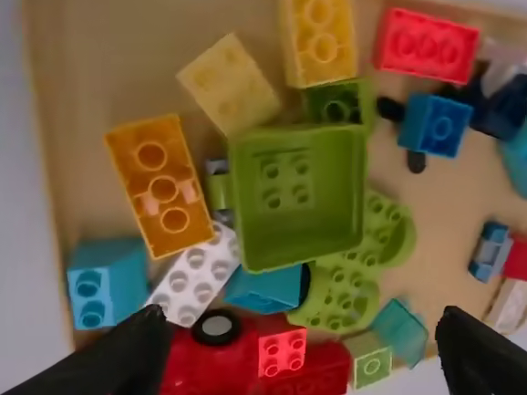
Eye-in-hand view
Which of the red block at x=418, y=44 or the blue block at x=108, y=269 would a wiper moving upward from the image's bottom border reach sooner? Return JSON.

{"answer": "the blue block"}

Does the red block at x=418, y=44 lie within pixel columns 0 to width / 2? Return JSON.

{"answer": "no"}

Suppose the image is cut down the middle and the two halves trade places. Would the blue block at x=108, y=269 then sit in the right-hand half? Return JSON.

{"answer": "yes"}

